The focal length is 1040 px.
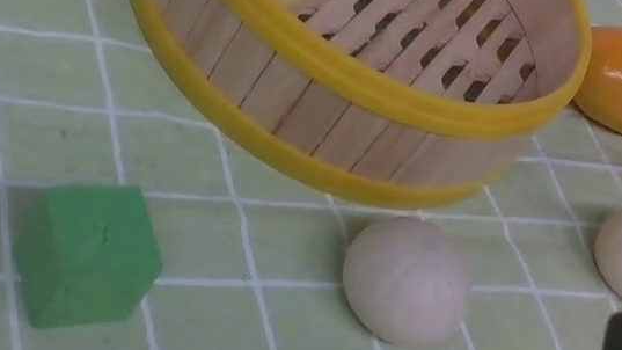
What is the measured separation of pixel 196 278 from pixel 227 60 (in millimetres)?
92

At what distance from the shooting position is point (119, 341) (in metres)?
0.356

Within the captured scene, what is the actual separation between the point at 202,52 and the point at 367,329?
130 mm

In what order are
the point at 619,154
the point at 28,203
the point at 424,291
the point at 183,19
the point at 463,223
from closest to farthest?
the point at 28,203 → the point at 424,291 → the point at 183,19 → the point at 463,223 → the point at 619,154

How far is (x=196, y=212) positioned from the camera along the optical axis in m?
0.406

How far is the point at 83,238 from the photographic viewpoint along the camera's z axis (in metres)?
0.331

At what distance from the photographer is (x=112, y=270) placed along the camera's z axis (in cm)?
33.0

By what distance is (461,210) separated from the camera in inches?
19.16

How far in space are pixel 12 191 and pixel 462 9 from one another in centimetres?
27.1

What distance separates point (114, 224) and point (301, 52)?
0.351 feet

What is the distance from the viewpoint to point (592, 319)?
1.597 ft

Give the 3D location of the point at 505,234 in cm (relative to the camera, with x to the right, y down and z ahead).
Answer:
(9.0, 2.8, 49.3)

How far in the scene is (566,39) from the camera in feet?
1.694

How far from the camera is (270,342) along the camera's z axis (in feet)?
1.270

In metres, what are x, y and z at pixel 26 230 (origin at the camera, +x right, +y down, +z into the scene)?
(-0.095, 0.018, 0.346)

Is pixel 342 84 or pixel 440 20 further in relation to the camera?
pixel 440 20

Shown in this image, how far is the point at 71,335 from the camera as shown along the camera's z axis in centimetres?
34.7

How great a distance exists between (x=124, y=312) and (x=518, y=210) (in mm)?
226

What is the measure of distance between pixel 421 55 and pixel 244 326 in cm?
17.4

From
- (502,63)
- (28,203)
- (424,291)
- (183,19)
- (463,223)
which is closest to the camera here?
(28,203)

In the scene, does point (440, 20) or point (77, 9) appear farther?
point (440, 20)

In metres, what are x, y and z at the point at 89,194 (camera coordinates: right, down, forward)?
(-0.073, 0.006, 0.342)

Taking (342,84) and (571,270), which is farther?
(571,270)
